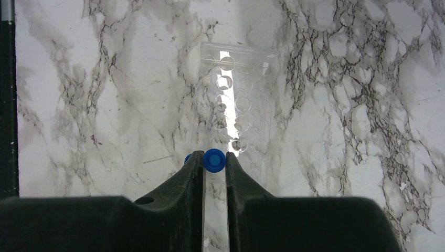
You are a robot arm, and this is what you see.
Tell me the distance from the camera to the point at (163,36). ~0.255 metres
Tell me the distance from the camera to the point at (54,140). ~0.232 metres
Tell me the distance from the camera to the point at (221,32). ~0.260 metres
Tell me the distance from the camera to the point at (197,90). ~0.249 metres
